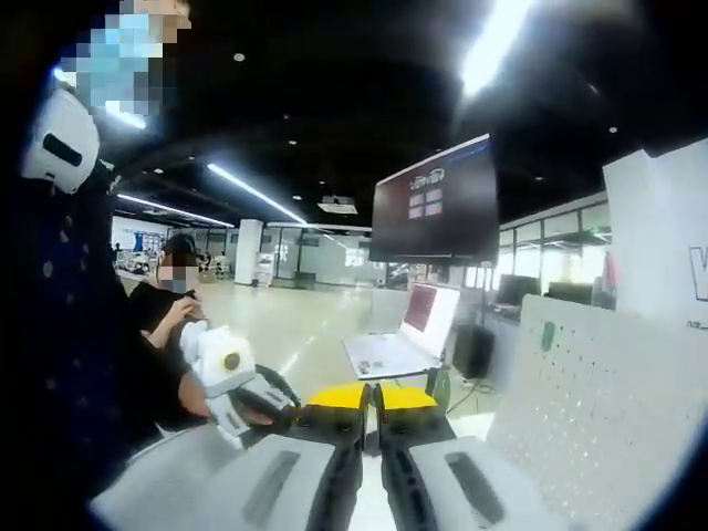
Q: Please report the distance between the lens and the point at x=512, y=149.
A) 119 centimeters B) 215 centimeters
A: B) 215 centimeters
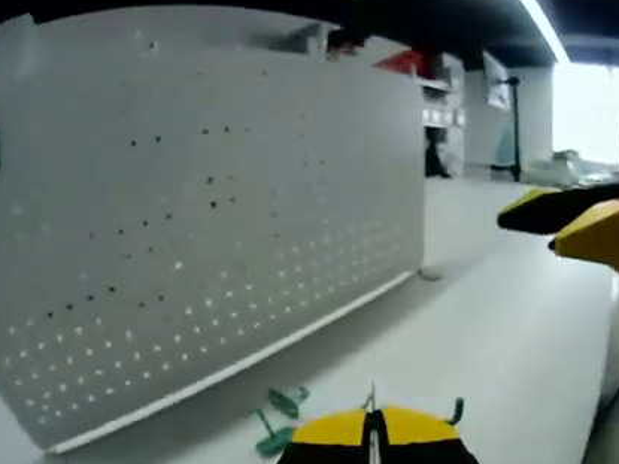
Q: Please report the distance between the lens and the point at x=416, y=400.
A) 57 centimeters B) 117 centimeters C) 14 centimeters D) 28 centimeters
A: D) 28 centimeters
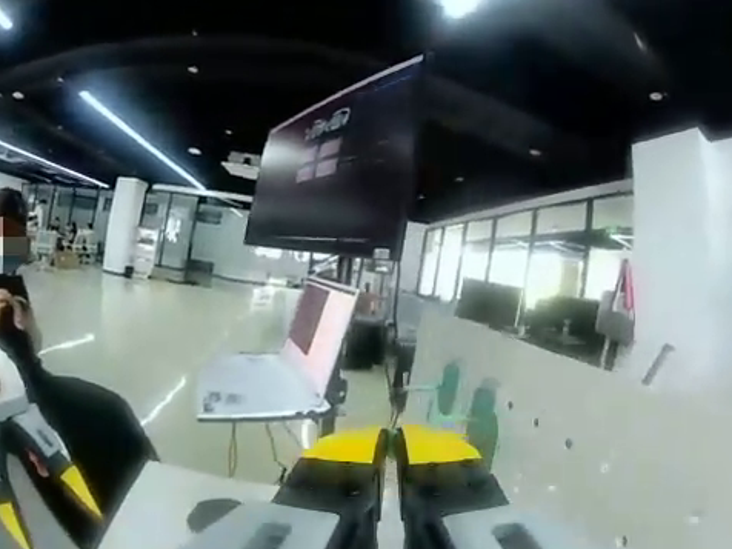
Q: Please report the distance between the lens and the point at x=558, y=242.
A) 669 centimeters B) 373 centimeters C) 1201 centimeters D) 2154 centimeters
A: B) 373 centimeters
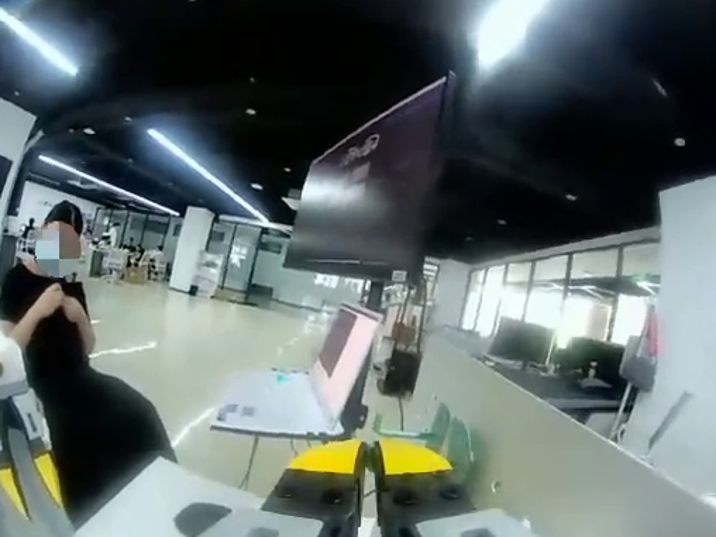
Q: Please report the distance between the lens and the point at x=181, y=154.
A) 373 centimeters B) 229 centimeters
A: A) 373 centimeters
